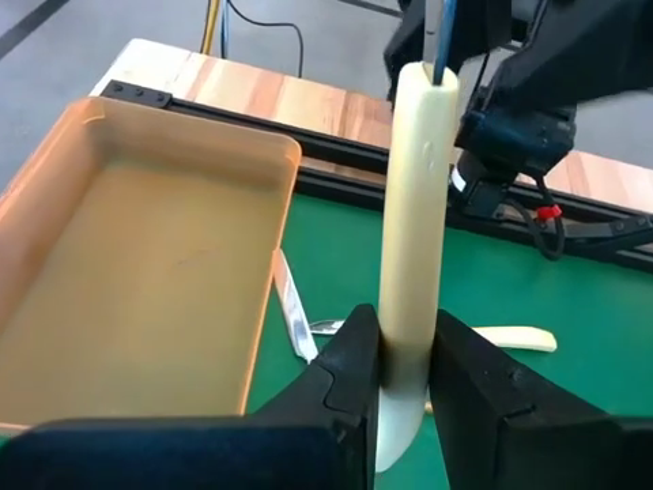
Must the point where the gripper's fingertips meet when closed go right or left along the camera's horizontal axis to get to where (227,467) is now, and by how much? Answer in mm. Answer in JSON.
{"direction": "left", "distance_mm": 27}

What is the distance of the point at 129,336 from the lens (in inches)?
12.99

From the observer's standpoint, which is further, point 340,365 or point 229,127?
point 229,127

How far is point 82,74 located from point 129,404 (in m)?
1.833

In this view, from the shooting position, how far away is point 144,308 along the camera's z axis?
1.127ft

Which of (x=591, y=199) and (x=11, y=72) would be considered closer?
(x=591, y=199)

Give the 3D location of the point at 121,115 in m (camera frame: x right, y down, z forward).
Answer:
(-0.173, -0.110, 0.389)

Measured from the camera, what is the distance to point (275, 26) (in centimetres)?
221.3

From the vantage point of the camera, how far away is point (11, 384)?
30.1 cm

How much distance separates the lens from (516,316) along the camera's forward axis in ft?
1.280

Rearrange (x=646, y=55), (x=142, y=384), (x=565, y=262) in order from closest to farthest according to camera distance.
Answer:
(x=646, y=55) → (x=142, y=384) → (x=565, y=262)

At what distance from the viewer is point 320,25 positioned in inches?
90.06

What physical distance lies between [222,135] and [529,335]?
32.0 cm

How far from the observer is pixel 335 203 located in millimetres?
436

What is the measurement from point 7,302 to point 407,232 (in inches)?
13.16

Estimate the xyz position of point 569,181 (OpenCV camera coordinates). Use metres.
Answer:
(0.295, -0.077, 0.512)

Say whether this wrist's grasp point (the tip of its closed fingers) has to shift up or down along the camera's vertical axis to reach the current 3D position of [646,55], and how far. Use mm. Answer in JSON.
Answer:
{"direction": "up", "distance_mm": 70}

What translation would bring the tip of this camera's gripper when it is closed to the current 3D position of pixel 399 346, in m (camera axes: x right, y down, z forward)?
(-0.005, 0.000, -0.023)

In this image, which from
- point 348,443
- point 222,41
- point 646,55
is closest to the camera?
point 348,443

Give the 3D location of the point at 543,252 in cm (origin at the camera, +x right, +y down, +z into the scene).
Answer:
(20.5, 0.7, 40.1)

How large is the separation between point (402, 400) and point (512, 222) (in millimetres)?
391

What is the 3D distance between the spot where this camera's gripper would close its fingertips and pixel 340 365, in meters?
0.039

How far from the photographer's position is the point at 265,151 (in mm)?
396

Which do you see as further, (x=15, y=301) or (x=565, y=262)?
(x=565, y=262)

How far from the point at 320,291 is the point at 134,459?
1.120 ft

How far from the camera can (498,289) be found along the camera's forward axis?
0.404 m

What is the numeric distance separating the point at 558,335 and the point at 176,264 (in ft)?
1.115
